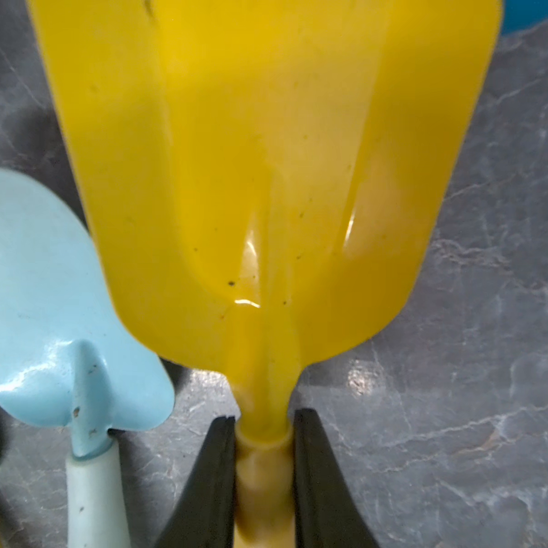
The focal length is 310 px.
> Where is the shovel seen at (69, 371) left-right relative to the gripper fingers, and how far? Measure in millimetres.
Best guess: 74 mm left.
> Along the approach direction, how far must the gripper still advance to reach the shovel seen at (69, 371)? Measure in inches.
1.0 in forward.
